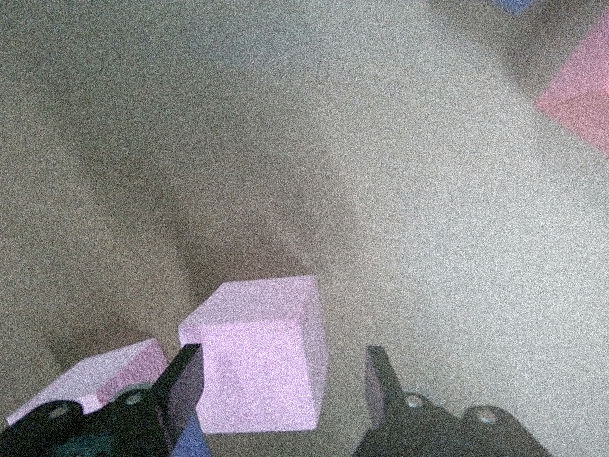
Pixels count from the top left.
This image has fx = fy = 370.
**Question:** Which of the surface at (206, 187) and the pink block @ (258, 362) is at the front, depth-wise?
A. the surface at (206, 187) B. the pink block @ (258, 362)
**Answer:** B

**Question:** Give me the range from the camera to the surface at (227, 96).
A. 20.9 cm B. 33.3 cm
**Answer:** A

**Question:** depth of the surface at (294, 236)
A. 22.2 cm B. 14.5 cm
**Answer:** A

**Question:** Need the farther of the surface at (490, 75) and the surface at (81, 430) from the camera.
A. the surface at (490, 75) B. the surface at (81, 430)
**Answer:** A

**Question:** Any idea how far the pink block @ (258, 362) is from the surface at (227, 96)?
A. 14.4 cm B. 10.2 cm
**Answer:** A

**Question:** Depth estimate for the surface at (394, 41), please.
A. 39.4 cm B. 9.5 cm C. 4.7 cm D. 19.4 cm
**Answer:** D

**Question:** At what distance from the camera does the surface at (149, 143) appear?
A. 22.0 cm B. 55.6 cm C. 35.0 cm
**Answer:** A

